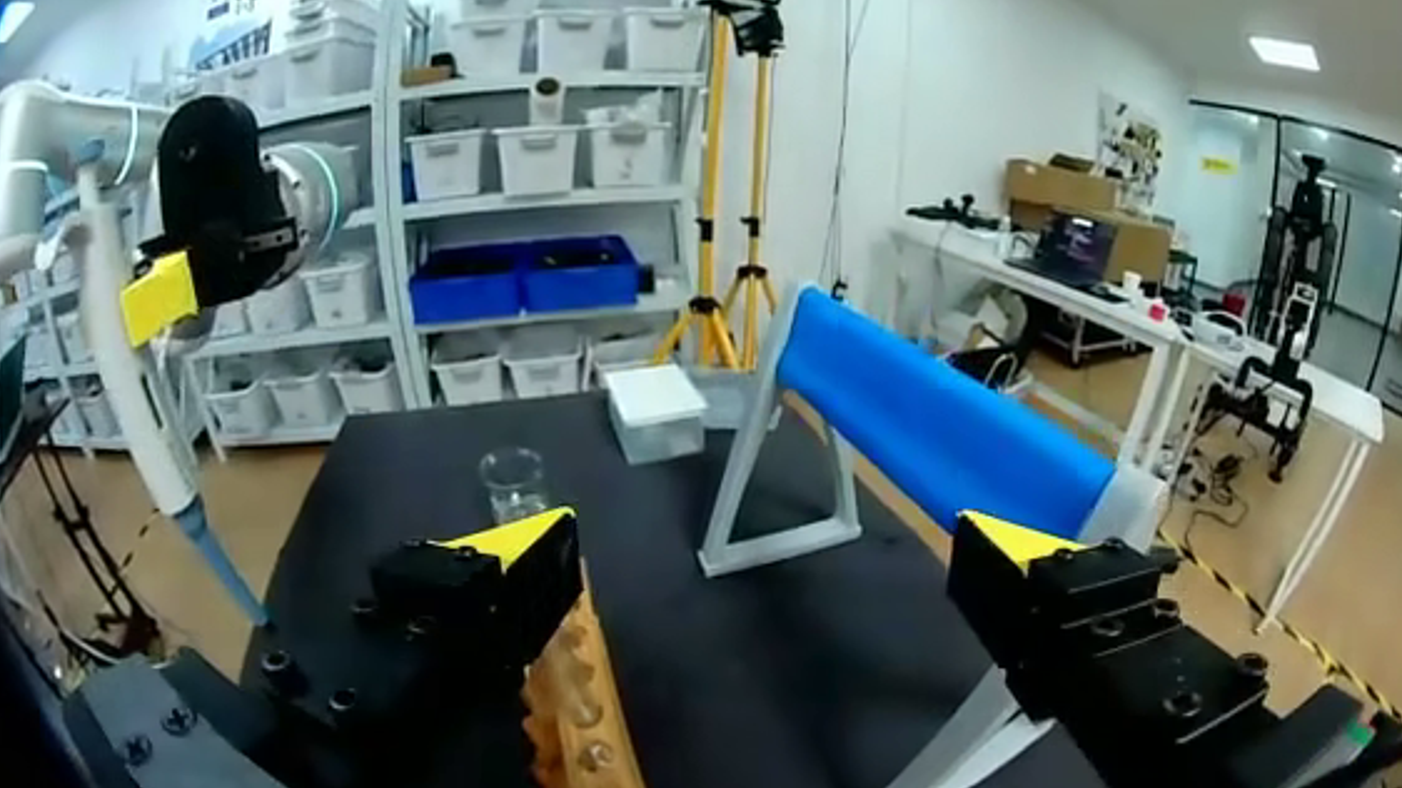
### Which is closer: the rack at (597, 756), the white box at (654, 410)?
Should be the rack.

### What would you say the width of the white box at (654, 410) is?
Probably around 11.3cm.

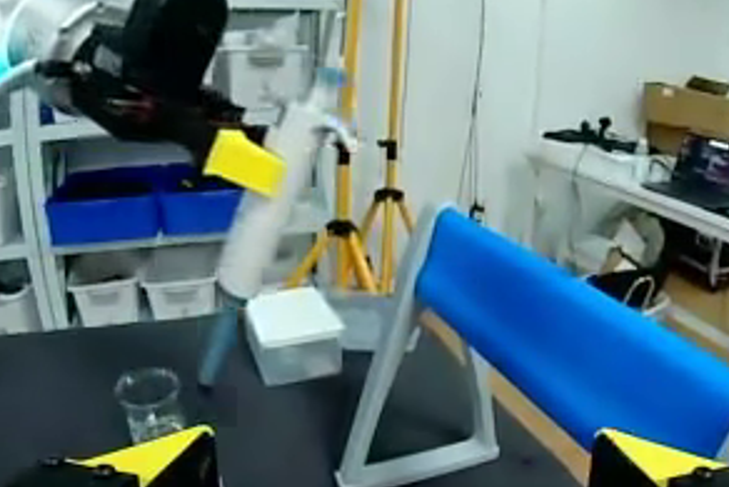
### What would you say the width of the single tip box at (290, 333) is?
Probably around 11.7cm.

